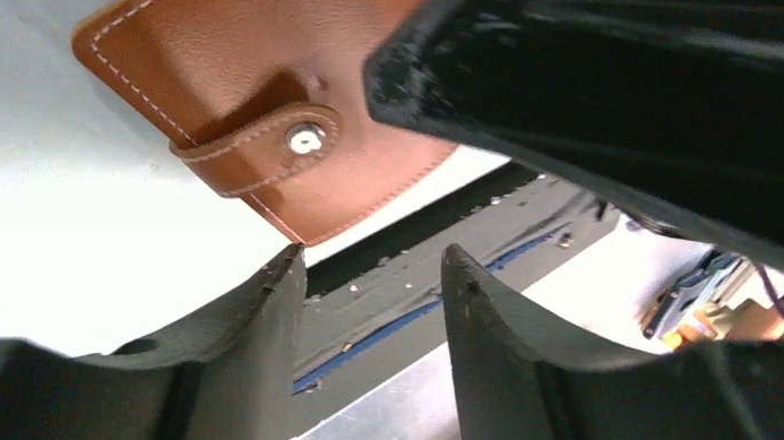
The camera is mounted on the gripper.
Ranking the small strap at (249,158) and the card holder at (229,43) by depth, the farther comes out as the small strap.
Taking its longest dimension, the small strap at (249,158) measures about 0.040m.
